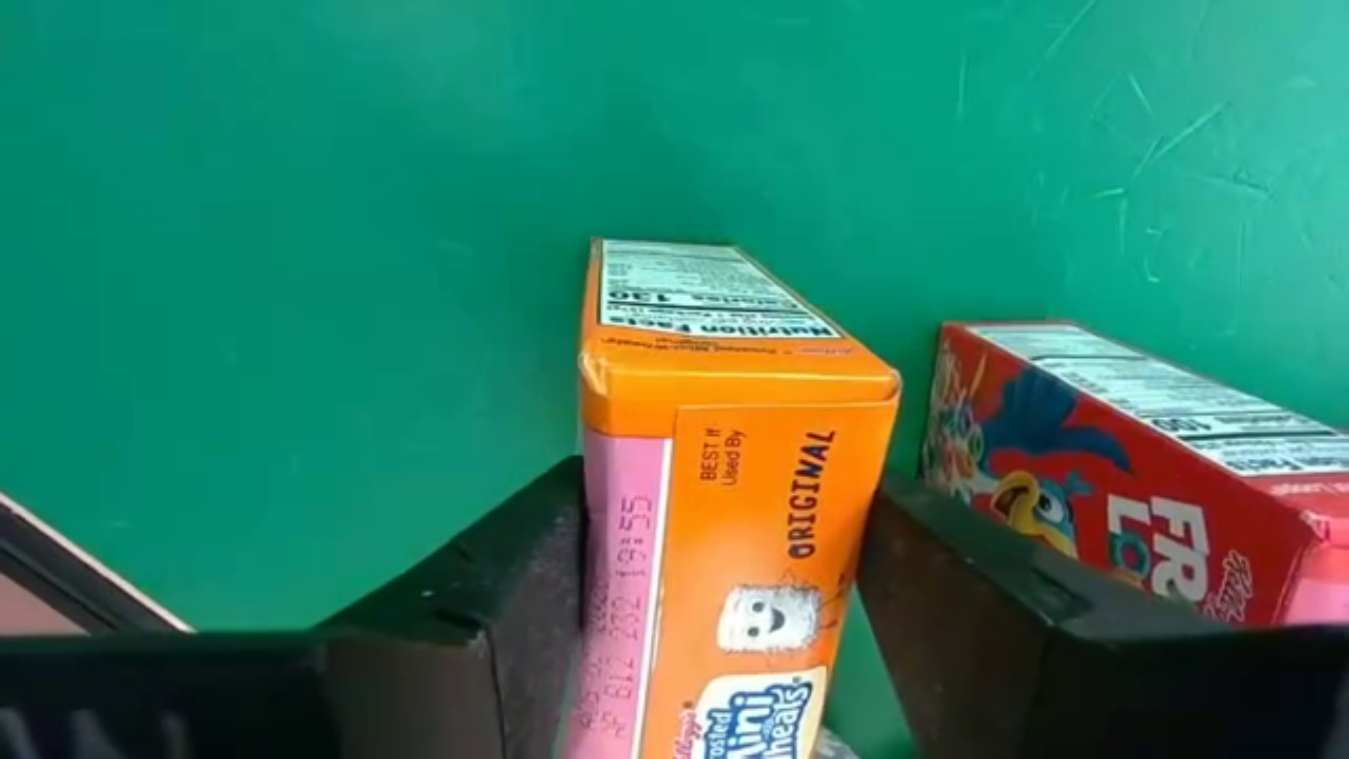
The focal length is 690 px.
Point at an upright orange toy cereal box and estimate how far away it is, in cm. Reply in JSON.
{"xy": [717, 507], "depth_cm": 8.9}
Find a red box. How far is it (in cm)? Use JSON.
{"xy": [1141, 475], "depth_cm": 13.8}
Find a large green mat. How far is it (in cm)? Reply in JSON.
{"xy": [317, 251], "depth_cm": 20.0}
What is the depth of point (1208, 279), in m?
0.22
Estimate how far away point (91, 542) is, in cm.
22.4
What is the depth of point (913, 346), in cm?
22.0
